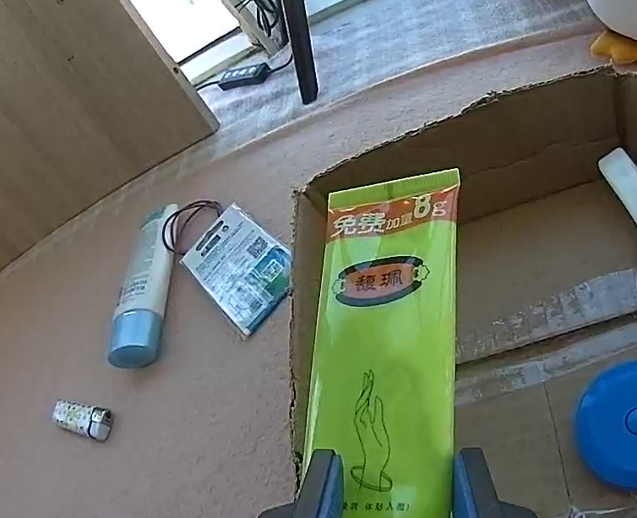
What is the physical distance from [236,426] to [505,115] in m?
0.214

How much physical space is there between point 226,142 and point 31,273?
0.338m

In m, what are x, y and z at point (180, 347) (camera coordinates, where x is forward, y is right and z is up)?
(0.344, -0.095, -0.058)

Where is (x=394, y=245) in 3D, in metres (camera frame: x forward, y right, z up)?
(0.126, 0.018, 0.003)

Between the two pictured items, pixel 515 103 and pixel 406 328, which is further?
pixel 515 103

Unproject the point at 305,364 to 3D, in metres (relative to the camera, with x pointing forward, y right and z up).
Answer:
(0.196, -0.005, -0.040)

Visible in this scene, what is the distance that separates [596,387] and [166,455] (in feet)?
0.816

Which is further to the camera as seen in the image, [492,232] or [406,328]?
[492,232]

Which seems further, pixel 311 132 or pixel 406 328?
pixel 311 132

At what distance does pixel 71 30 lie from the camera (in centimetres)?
43.0

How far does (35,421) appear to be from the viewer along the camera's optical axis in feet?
1.371

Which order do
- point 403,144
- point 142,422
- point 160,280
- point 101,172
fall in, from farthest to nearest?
point 101,172 > point 160,280 > point 142,422 > point 403,144

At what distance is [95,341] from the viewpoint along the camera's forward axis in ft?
1.364

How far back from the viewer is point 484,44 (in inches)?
14.10

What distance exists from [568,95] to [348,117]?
0.200 meters

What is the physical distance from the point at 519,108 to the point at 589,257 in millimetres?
75

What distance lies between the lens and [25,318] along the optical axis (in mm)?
545

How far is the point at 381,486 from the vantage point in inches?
4.08

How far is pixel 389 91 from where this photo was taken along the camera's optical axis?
0.377 m

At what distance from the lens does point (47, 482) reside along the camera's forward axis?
361 millimetres

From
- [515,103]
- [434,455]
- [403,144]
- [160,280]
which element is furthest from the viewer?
[160,280]

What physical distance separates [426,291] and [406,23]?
392 millimetres

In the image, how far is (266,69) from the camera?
20.07 inches
